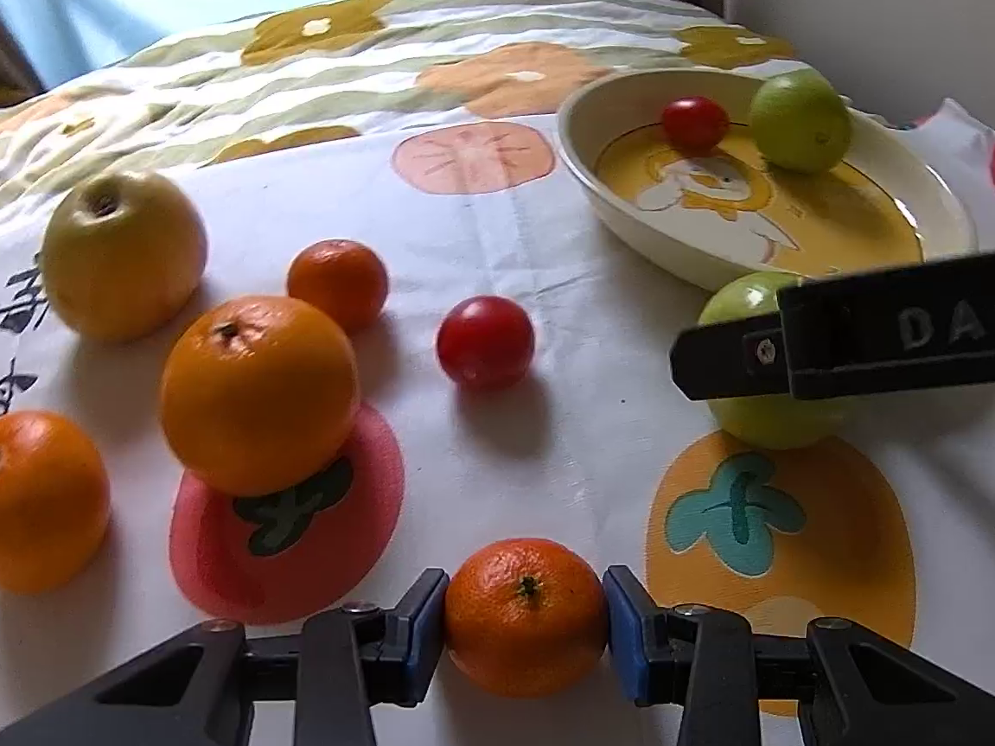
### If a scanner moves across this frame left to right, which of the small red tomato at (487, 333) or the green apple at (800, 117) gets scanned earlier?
the small red tomato

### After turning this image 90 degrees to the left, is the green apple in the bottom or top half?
top

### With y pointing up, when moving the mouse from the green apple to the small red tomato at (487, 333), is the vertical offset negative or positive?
negative

